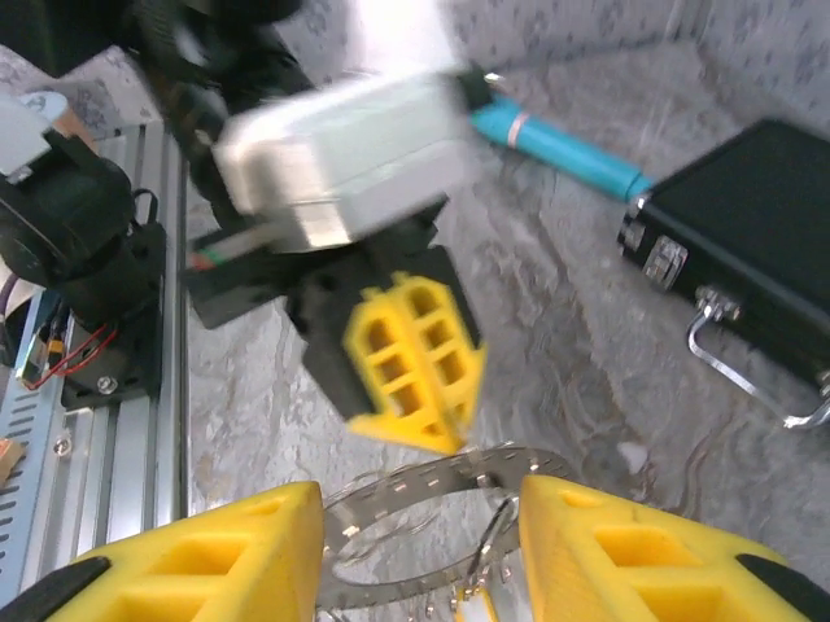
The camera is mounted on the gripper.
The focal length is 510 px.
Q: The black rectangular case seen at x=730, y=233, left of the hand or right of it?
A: Right.
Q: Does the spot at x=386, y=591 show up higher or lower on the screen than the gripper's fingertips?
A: Lower.
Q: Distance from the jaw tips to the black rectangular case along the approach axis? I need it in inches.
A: Roughly 11.6 inches.
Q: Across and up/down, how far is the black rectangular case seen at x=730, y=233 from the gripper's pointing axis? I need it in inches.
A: Right: 9.2 inches / down: 1.4 inches.
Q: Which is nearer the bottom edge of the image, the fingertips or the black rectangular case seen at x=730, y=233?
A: The fingertips.
